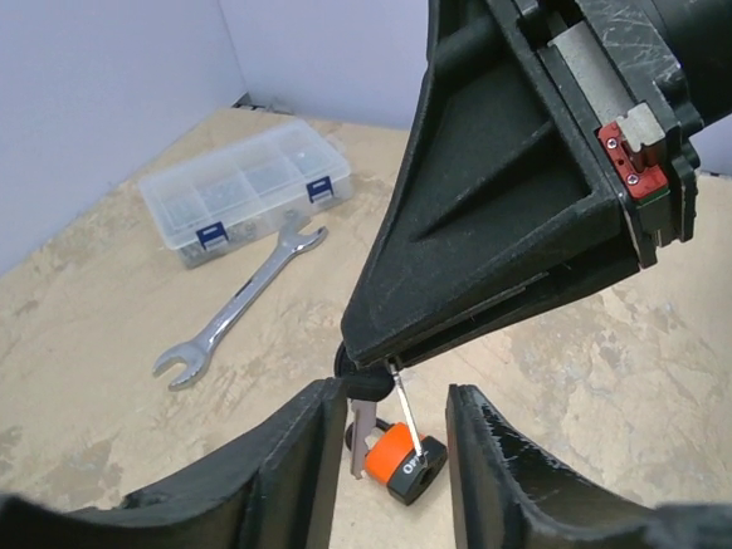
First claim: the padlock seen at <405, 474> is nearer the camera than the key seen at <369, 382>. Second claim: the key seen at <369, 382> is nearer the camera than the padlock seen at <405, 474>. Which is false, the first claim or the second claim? the first claim
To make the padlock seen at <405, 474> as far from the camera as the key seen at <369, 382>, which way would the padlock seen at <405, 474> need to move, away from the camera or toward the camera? toward the camera
